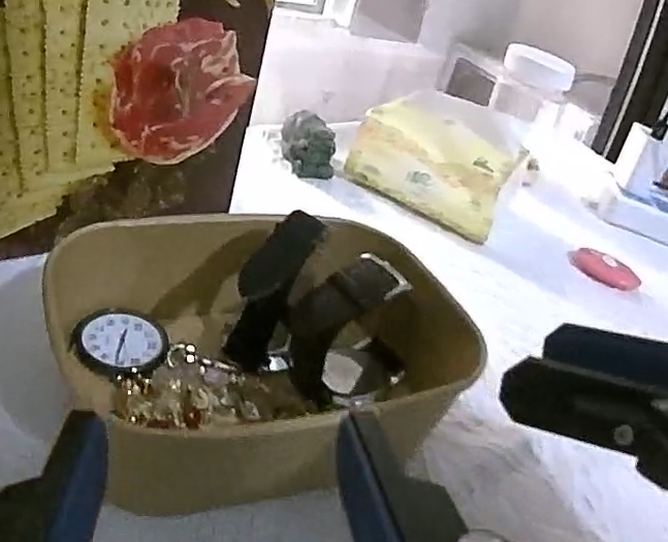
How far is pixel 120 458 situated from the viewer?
0.609ft

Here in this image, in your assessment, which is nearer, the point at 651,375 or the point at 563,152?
the point at 651,375

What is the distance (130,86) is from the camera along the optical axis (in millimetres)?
284

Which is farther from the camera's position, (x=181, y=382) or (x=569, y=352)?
(x=181, y=382)

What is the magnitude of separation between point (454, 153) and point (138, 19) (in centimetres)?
25.4

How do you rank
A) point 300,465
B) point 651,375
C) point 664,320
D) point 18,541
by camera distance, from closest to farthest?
point 18,541, point 651,375, point 300,465, point 664,320

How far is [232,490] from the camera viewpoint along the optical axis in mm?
212

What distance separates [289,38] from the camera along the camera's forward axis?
1989 mm

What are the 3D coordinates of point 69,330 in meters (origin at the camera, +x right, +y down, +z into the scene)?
(-0.109, 0.025, 0.246)

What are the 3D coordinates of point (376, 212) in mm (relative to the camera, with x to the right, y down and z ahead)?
(30, -41, 447)

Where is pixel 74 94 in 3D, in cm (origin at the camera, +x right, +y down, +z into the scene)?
(-11.7, -8.2, 26.8)

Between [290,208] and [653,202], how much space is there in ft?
1.185

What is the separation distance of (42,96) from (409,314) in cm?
19.5

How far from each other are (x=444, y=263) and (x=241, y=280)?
0.681 ft

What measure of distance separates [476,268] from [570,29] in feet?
6.636

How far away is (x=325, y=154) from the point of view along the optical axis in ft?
1.506

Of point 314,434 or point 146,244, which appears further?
point 146,244

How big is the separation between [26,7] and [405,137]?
0.290 m

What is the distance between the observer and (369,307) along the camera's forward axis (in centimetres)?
23.9

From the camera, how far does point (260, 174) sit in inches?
17.58

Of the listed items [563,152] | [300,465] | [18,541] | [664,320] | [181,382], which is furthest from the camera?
[563,152]

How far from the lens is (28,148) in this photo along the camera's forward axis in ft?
0.876

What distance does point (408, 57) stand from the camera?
2.291m
